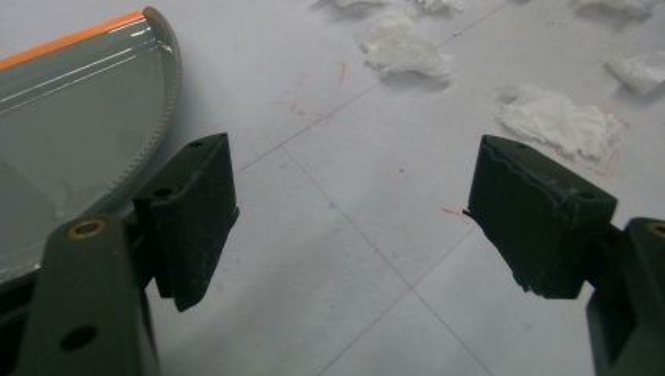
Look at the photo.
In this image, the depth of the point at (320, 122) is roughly 18.3 centimeters.
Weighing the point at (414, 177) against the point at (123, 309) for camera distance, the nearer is the point at (123, 309).
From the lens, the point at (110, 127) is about 17.6 centimeters away.
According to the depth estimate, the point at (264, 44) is 21.1 centimeters from the camera.
